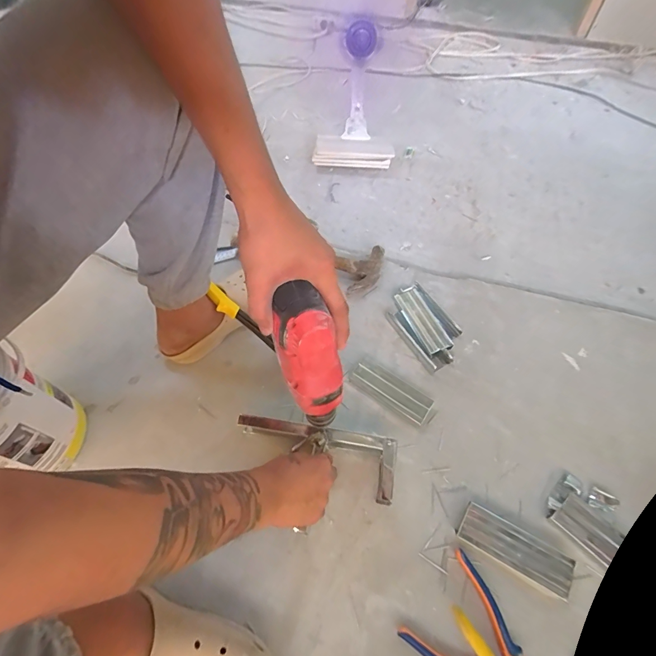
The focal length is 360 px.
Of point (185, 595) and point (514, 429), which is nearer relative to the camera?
point (185, 595)

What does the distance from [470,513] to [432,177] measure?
2.892ft

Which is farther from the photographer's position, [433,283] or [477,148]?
[477,148]

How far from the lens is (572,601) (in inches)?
17.82

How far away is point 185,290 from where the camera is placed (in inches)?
20.43

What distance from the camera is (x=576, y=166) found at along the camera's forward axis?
39.55 inches

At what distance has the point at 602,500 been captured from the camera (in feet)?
1.690

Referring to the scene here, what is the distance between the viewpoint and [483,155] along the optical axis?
1.028 metres

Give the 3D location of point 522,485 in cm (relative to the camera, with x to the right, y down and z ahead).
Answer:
(28.9, 23.4, 53.0)

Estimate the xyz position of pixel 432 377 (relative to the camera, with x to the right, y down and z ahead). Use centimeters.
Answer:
(18.4, 8.7, 62.8)

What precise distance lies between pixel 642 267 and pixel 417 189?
557 millimetres

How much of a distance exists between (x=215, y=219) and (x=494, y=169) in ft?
2.852

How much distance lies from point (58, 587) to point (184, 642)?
1.026 ft

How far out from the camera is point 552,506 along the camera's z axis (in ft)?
1.668

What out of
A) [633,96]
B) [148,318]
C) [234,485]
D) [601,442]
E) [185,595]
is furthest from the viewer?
[633,96]

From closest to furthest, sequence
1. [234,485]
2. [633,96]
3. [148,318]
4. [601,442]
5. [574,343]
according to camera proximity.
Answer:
1. [234,485]
2. [601,442]
3. [574,343]
4. [148,318]
5. [633,96]

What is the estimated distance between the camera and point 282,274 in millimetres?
303

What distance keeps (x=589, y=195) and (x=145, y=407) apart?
115.7 cm

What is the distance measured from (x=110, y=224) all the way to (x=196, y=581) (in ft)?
1.448

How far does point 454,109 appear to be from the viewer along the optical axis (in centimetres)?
119.9

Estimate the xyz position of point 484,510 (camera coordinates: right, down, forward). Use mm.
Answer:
(219, 256, 499)

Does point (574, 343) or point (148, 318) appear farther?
point (148, 318)

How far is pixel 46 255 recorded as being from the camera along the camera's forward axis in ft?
1.173
